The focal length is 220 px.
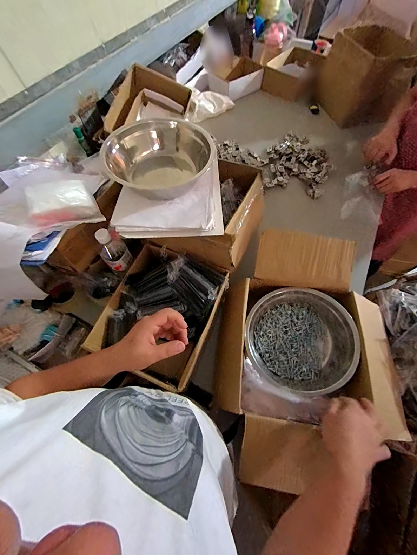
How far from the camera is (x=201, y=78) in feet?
3.697

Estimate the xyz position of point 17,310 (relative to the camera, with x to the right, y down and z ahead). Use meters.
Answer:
(-0.523, 0.091, 0.615)

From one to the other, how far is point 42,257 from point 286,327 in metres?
0.572

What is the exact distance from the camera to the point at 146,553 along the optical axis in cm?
18.5

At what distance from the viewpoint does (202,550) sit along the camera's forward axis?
0.206 m

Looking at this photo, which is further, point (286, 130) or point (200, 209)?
point (286, 130)

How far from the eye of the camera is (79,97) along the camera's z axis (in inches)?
25.88

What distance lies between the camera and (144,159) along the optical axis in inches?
22.78

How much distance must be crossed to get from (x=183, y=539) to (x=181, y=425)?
0.428ft

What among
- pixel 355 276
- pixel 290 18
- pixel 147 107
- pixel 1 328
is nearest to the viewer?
pixel 1 328

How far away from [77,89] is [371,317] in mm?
1004

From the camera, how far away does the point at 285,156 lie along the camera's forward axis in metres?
0.923

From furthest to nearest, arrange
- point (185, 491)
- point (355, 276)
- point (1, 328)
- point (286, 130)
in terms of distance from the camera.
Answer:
point (286, 130) > point (355, 276) > point (1, 328) > point (185, 491)

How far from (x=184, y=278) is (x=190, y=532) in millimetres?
436

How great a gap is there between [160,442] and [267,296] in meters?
0.413

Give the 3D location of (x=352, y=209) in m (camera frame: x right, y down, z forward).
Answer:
(0.510, -0.241, 0.794)

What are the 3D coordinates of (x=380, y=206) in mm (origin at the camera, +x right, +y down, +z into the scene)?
(588, -243, 769)

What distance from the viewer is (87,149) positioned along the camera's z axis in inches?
28.40

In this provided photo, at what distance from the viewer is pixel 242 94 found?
1146 mm

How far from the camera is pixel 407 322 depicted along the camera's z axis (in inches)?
22.95

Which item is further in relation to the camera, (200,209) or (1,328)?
(1,328)

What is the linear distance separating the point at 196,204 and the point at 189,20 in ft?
2.953
